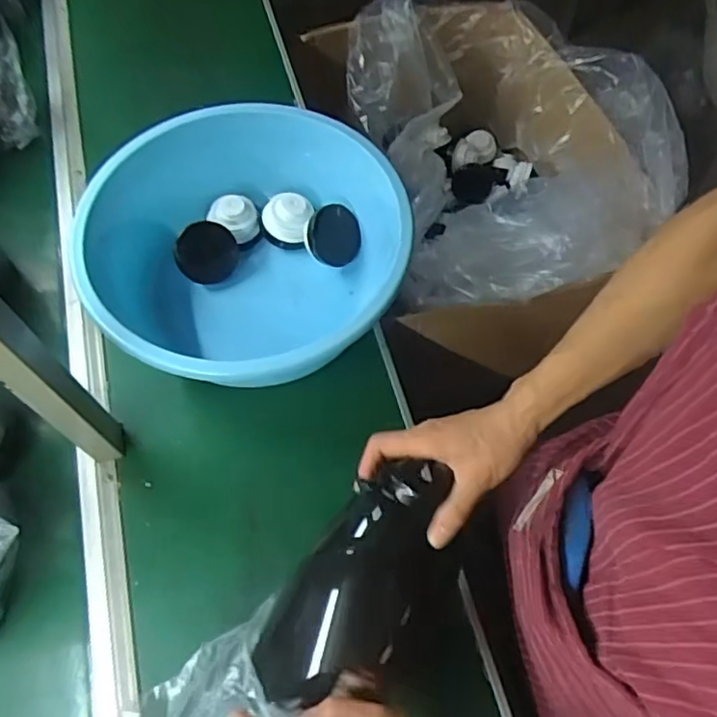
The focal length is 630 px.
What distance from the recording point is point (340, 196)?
80.1 centimetres

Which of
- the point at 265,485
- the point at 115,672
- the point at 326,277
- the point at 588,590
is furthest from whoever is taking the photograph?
the point at 326,277

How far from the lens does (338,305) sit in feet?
2.581

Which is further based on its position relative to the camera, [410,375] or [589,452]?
[410,375]

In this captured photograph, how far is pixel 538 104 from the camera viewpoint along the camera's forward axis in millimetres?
1051

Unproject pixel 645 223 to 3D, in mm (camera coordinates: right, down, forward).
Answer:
(393, -185, 856)

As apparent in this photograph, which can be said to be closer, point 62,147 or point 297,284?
point 297,284

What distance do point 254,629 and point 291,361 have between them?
24.5 centimetres

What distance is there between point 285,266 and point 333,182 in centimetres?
12.3

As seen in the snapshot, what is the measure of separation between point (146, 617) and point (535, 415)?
0.426 m

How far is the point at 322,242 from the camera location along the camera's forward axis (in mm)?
778

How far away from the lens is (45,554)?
0.681m

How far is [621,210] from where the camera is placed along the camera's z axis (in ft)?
2.769

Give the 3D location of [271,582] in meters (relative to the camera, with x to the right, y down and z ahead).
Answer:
(-0.090, 0.232, 0.648)

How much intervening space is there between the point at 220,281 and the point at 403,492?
1.343 feet

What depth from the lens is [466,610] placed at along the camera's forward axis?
61.4 centimetres

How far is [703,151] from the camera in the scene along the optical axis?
183.1cm

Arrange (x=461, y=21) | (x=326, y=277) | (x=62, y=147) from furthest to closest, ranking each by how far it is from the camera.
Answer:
(x=461, y=21)
(x=62, y=147)
(x=326, y=277)

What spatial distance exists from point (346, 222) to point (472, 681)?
20.87 inches

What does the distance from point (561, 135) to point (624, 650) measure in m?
0.889

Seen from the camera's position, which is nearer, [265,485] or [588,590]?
[588,590]

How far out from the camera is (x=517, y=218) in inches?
29.80

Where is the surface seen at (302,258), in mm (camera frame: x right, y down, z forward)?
(-73, -129, 811)
